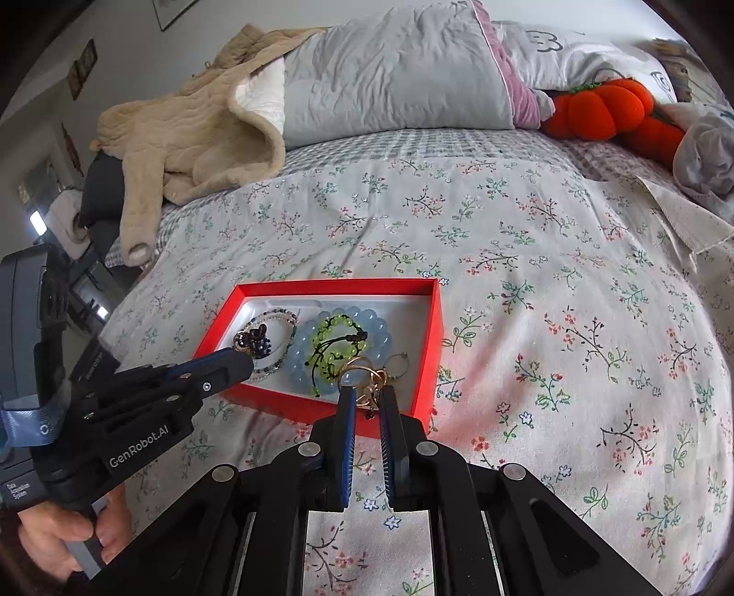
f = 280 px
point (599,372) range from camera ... 0.156 metres.
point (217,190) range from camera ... 0.549 metres.
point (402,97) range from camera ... 0.478 metres.
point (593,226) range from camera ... 0.256 metres.
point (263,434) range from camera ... 0.196 metres.
